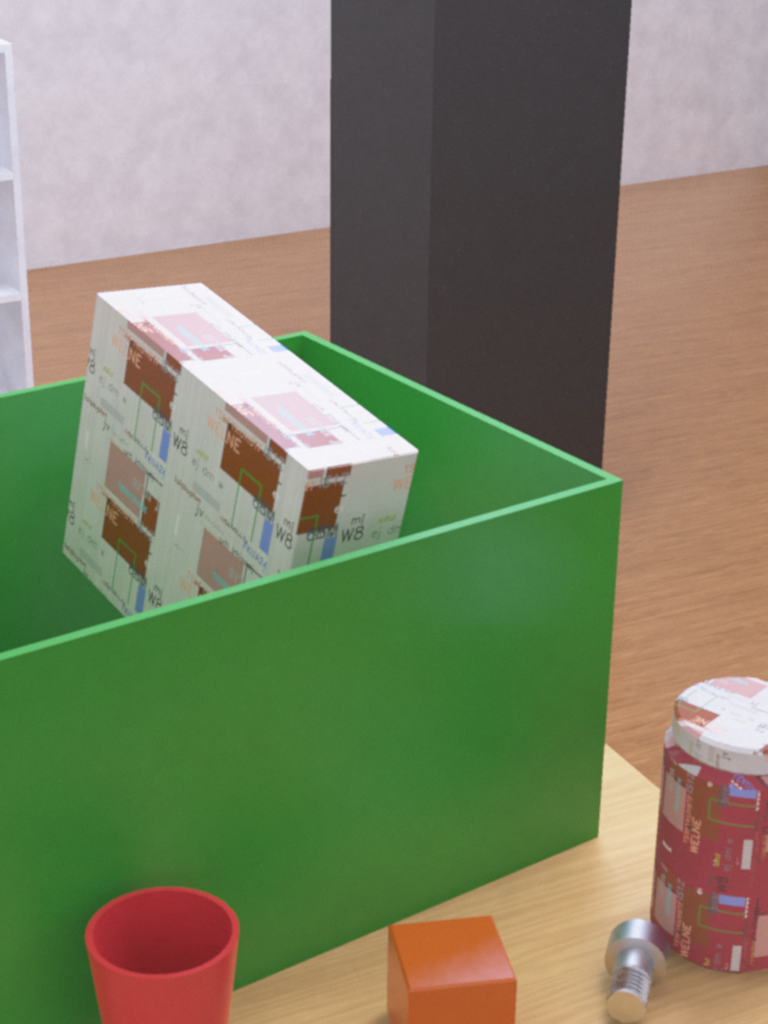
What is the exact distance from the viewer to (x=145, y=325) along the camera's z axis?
3.307 ft

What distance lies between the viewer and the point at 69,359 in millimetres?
4058

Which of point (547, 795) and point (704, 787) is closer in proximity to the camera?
point (704, 787)

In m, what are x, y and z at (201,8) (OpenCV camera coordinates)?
(-0.452, -1.246, 4.673)

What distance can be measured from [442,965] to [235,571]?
0.738 ft

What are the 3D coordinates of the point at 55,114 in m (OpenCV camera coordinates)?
(-0.795, -0.962, 4.573)

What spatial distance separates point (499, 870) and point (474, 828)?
0.127 feet

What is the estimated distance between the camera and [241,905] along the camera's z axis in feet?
3.04

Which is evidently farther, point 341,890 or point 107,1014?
point 341,890

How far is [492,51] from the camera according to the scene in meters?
2.83

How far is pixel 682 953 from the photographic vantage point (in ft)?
3.16

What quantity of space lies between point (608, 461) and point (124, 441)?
2590mm

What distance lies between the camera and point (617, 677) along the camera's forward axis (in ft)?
9.12

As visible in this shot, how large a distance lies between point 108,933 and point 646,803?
1.233 feet

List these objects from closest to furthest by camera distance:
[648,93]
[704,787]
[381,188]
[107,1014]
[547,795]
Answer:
[107,1014] → [704,787] → [547,795] → [381,188] → [648,93]

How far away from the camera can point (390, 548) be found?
906mm

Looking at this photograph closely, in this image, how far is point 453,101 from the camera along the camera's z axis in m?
2.83
